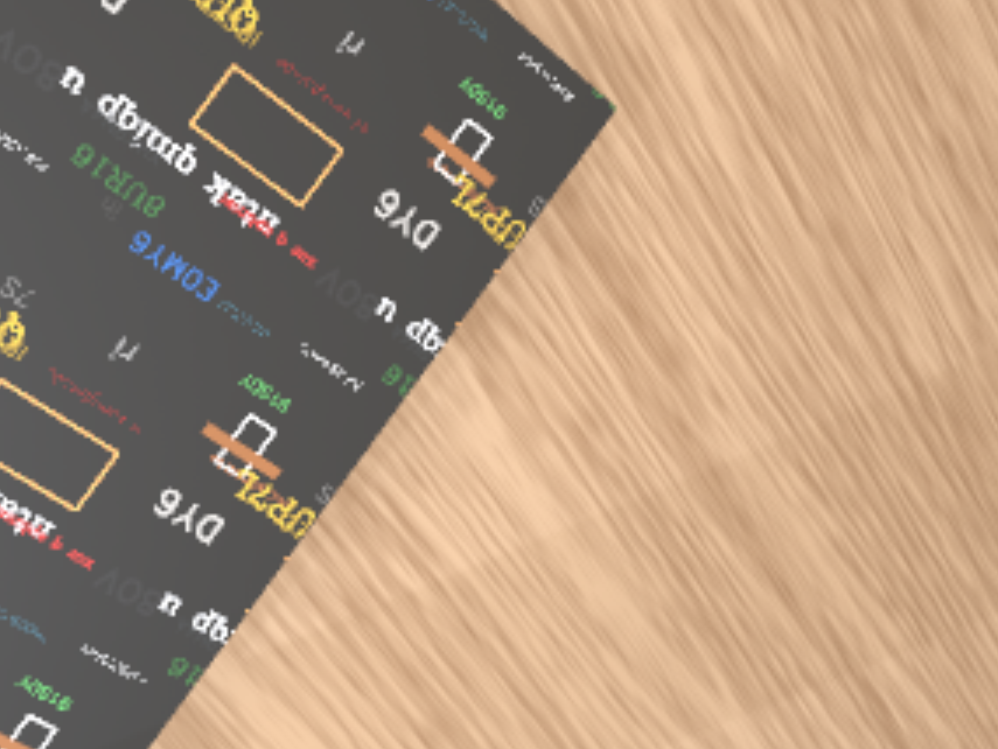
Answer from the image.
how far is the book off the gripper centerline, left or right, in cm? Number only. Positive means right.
-9.7
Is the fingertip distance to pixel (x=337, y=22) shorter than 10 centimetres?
no
